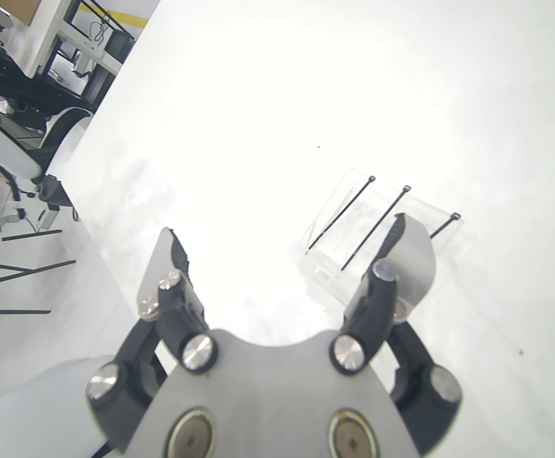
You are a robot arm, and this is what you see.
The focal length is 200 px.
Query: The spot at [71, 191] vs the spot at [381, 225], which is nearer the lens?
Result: the spot at [381, 225]
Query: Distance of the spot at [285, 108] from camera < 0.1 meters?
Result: no
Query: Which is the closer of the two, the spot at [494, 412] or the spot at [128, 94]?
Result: the spot at [494, 412]
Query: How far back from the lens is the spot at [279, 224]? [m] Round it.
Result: 0.24 meters
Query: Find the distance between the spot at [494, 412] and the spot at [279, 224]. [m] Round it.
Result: 0.23 meters
